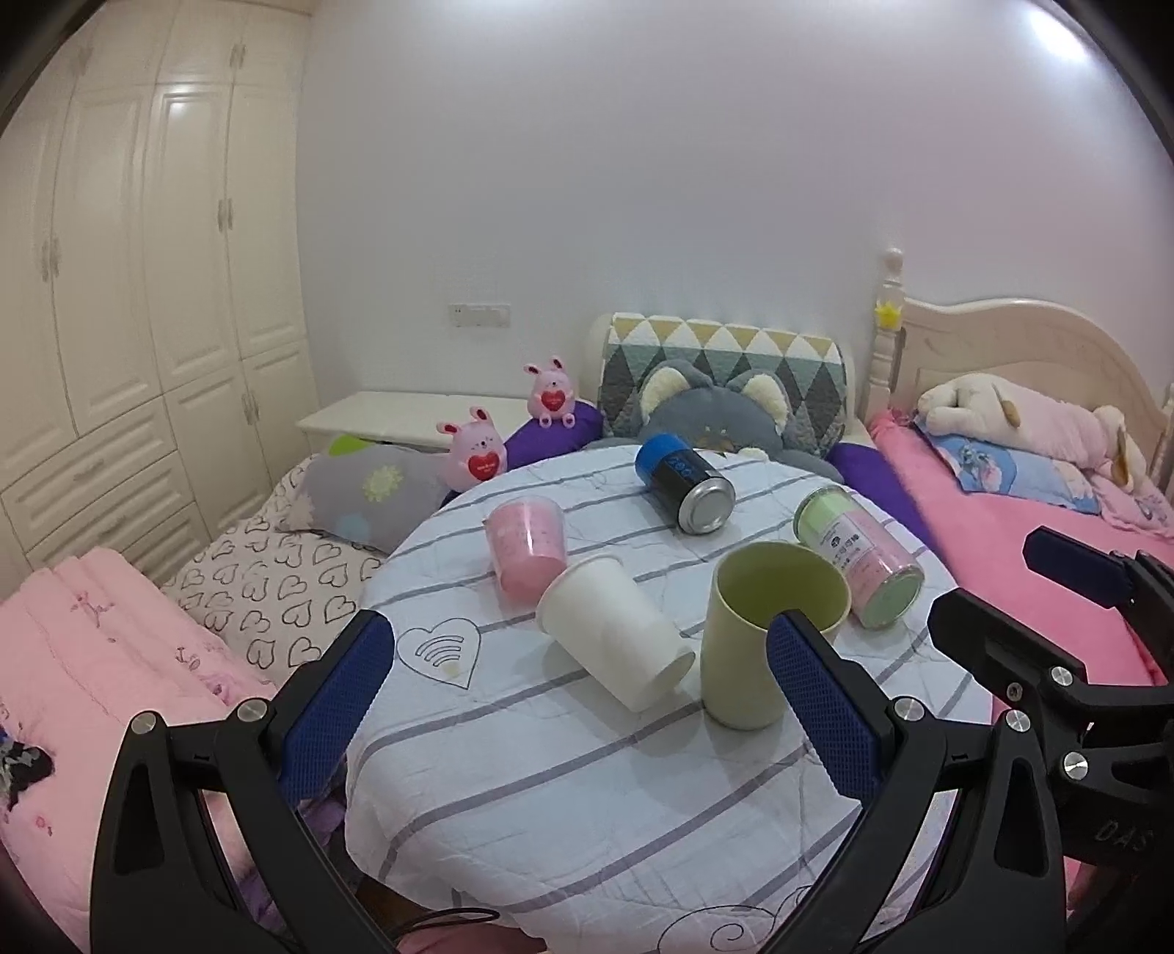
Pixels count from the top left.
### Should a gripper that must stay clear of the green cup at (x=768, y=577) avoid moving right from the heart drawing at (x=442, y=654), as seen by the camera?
Yes.

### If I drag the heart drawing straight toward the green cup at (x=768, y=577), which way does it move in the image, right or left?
Right.

